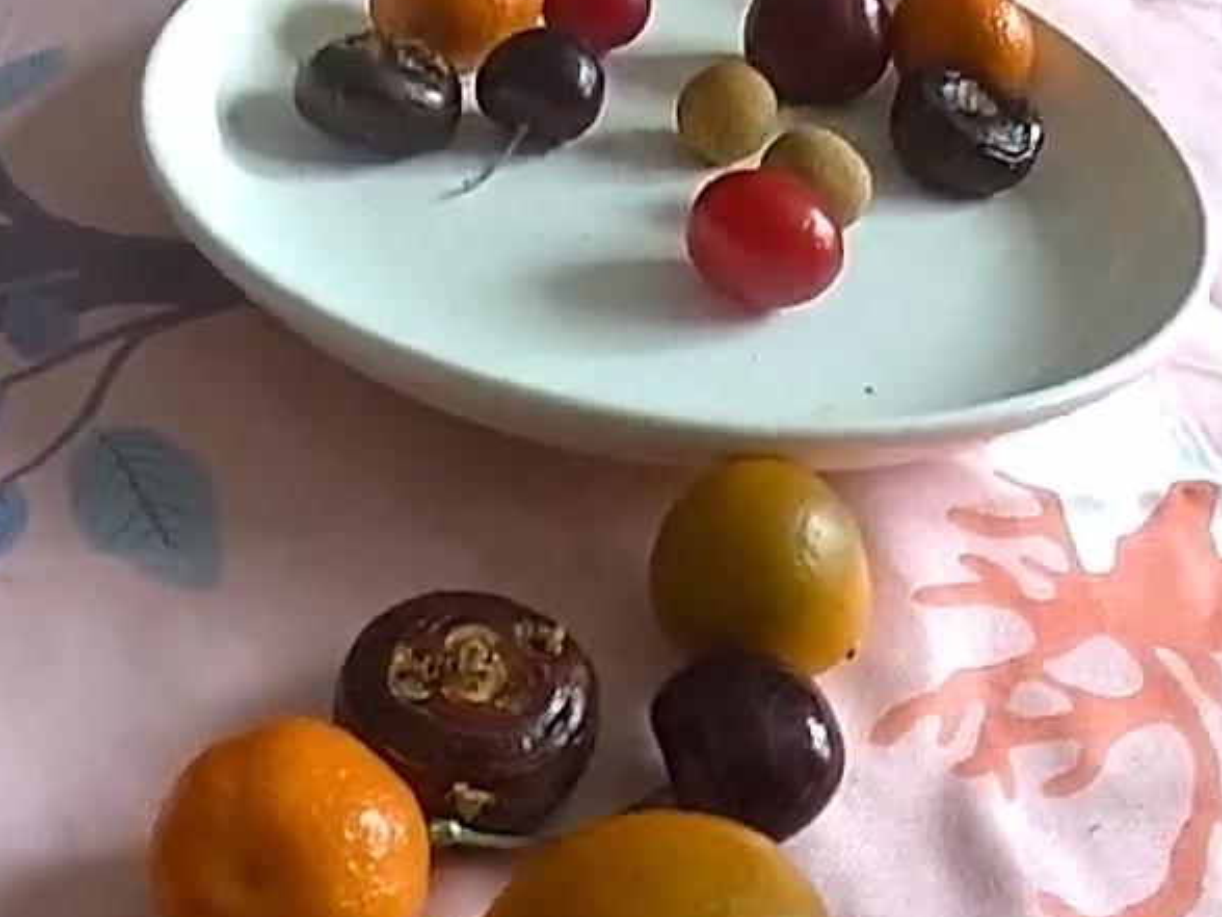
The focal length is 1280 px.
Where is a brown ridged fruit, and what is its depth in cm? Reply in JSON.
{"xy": [464, 705], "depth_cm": 18.7}
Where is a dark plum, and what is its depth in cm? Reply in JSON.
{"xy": [751, 745], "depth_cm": 18.6}
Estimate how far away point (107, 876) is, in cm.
18.0
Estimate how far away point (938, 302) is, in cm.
28.4
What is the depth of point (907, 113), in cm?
30.2
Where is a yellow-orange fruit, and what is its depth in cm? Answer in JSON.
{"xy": [761, 560], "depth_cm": 19.8}
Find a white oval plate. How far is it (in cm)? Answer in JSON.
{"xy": [959, 356], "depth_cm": 27.0}
